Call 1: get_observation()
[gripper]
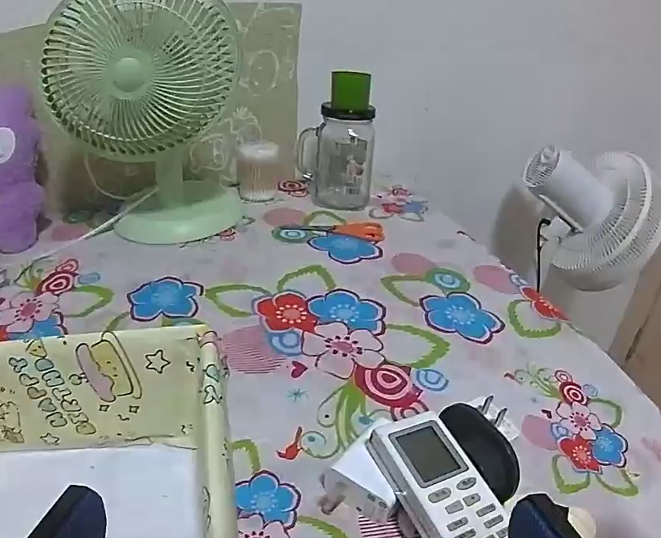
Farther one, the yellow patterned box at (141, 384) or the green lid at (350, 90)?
The green lid
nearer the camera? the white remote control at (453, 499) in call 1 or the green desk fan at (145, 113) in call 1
The white remote control
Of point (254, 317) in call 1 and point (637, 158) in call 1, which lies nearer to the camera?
Point (254, 317) in call 1
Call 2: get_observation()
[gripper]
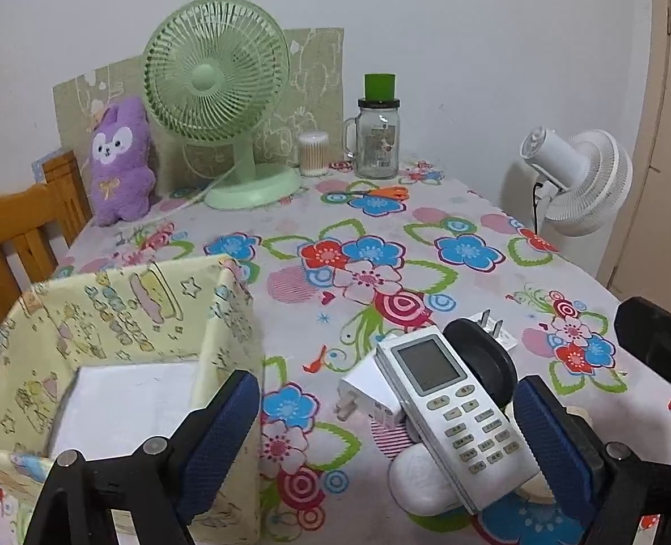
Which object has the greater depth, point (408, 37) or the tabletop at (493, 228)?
Point (408, 37)
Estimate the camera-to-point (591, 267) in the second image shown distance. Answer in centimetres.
Approximately 110.9 centimeters
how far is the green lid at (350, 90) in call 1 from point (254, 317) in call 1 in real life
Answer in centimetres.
Approximately 33.1 centimeters
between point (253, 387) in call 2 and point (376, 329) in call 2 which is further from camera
Point (376, 329) in call 2
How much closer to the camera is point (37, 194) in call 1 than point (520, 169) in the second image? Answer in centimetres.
27.2 centimeters
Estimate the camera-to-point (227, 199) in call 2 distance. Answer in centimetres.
Approximately 52.6 centimeters
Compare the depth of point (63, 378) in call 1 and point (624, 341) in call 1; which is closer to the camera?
Point (63, 378) in call 1
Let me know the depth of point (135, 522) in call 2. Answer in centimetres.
Approximately 4.7 centimeters
